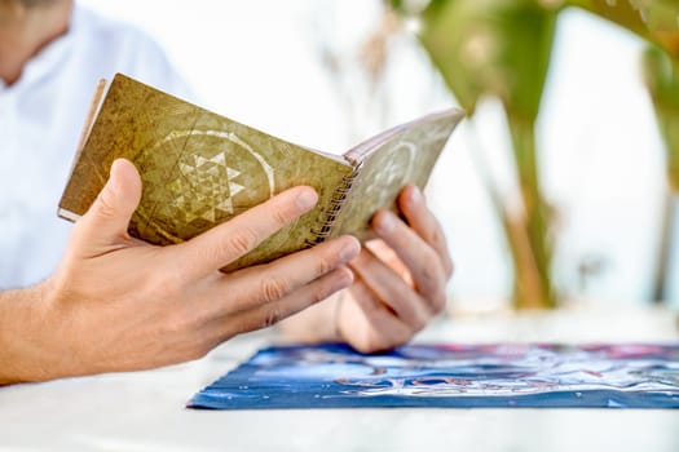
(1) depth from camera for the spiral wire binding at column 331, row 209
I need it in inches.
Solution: The distance from the camera to the spiral wire binding at column 331, row 209 is 29.5 in.
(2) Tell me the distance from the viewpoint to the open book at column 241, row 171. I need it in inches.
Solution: The open book at column 241, row 171 appears at a camera distance of 27.9 in.
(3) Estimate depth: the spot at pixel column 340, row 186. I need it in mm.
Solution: The distance from the camera to the spot at pixel column 340, row 186 is 732 mm.
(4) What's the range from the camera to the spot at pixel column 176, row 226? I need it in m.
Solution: Along the camera's viewing axis, the spot at pixel column 176, row 226 is 0.731 m out.
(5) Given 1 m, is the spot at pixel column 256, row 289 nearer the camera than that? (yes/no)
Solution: yes
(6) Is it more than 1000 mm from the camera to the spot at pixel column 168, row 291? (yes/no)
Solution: no
